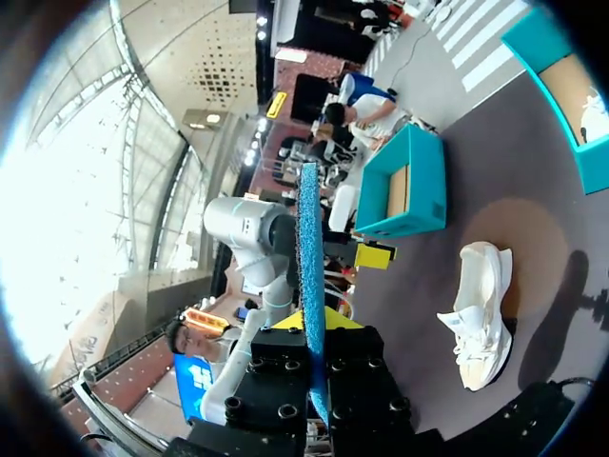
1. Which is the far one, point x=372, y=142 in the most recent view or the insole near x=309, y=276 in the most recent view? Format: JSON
{"estimate": "point x=372, y=142 in the most recent view"}
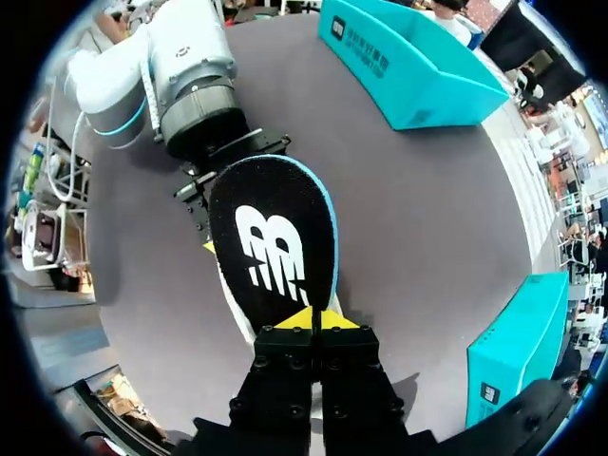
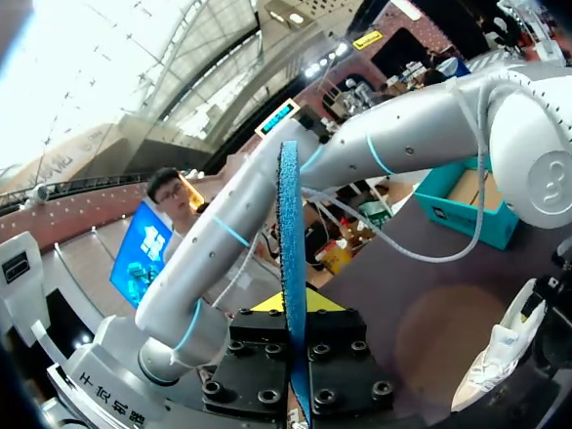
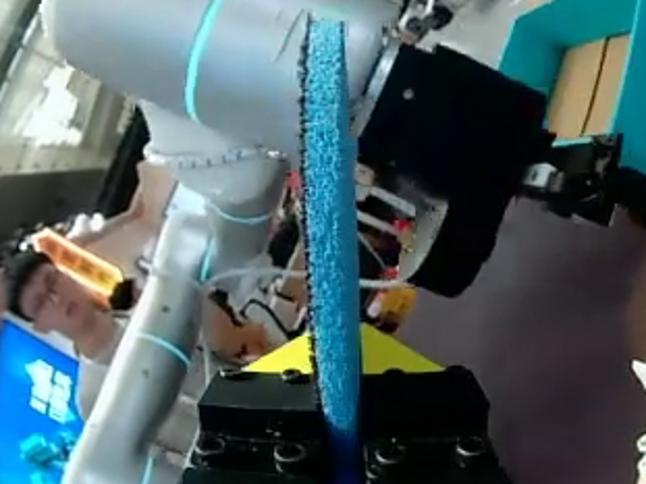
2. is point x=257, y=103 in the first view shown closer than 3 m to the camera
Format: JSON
{"estimate": false}
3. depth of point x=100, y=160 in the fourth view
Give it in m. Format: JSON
{"estimate_m": 6.9}
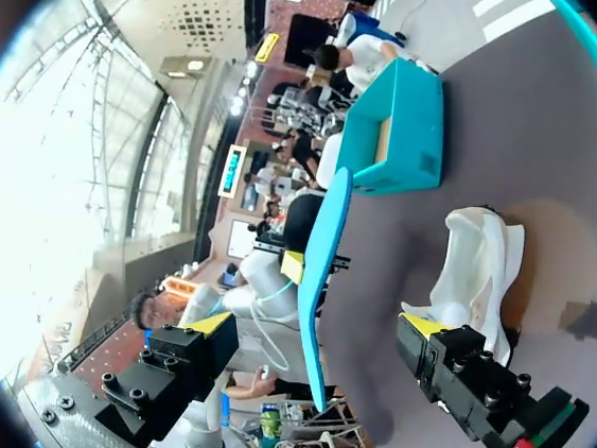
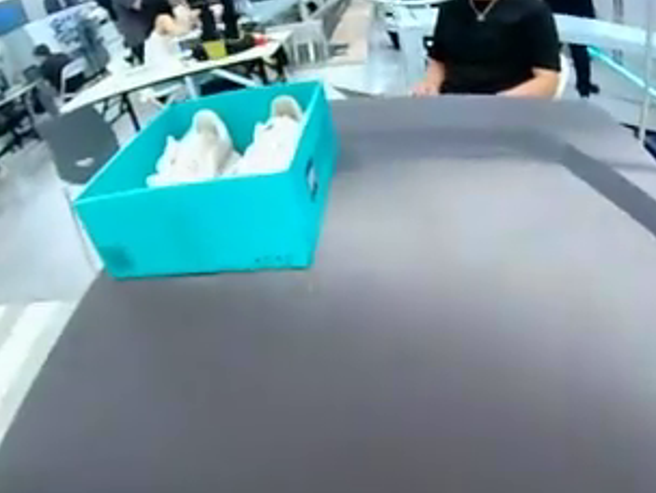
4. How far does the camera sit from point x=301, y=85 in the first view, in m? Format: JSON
{"estimate_m": 5.3}
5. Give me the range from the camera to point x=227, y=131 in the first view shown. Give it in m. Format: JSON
{"estimate_m": 5.6}
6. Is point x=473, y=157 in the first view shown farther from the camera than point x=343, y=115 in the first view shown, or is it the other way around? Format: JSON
{"estimate": "point x=343, y=115 in the first view shown"}
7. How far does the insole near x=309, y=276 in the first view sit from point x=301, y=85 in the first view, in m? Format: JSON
{"estimate_m": 7.2}
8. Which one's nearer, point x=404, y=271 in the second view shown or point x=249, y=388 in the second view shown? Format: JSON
{"estimate": "point x=249, y=388 in the second view shown"}
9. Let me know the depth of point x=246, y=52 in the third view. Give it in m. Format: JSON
{"estimate_m": 4.7}
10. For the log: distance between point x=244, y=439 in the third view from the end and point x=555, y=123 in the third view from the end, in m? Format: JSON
{"estimate_m": 0.8}
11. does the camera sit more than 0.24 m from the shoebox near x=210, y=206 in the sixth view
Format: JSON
{"estimate": true}
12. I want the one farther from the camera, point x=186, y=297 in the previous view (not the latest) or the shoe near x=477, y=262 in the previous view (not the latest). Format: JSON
{"estimate": "point x=186, y=297 in the previous view (not the latest)"}
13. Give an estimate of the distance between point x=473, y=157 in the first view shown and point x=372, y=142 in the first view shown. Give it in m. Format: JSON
{"estimate_m": 1.4}
